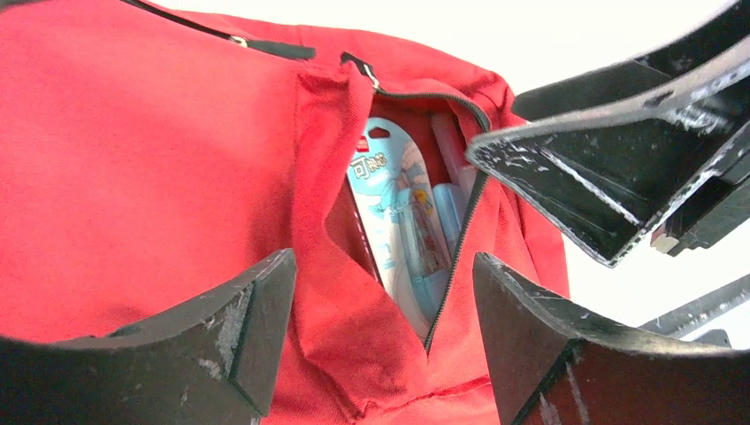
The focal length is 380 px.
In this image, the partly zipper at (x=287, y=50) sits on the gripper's left.
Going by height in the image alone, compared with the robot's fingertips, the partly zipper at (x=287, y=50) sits higher.
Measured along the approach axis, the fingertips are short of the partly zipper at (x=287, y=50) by 15 cm.
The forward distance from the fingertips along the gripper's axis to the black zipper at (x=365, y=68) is 14 cm.
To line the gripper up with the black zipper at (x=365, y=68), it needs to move 1 cm to the left.
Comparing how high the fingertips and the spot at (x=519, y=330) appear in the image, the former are higher.
